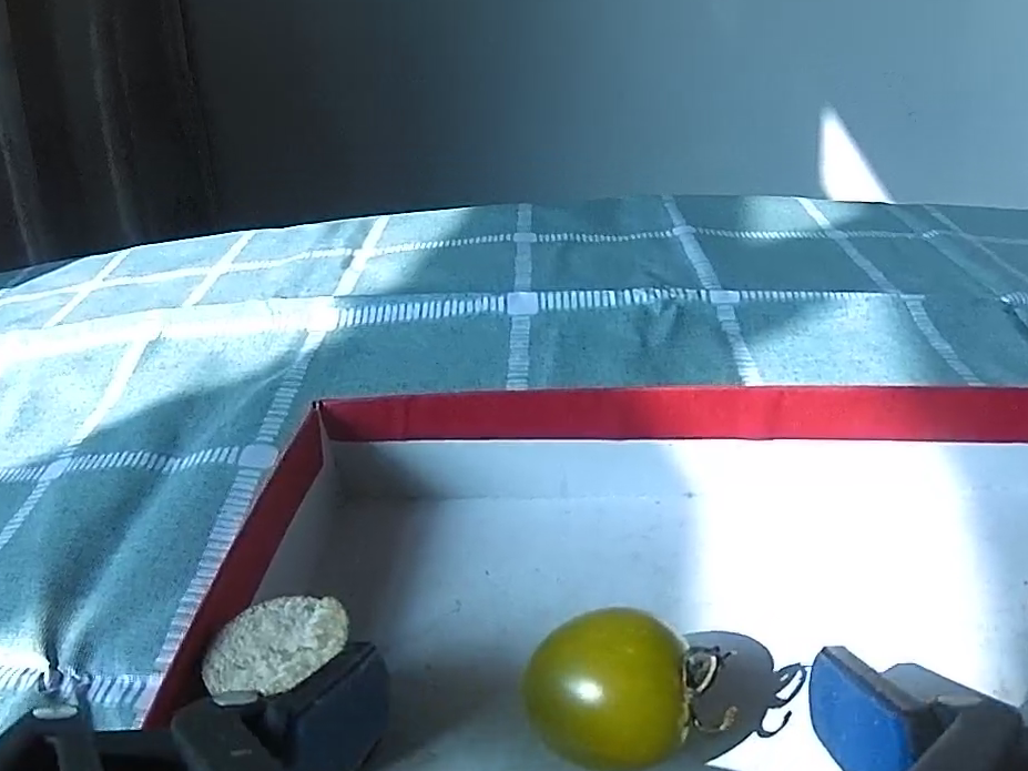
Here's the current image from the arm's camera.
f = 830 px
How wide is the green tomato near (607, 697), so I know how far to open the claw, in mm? About 32 mm, judging by the image.
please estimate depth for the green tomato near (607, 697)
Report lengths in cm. I'd say 15.0 cm.
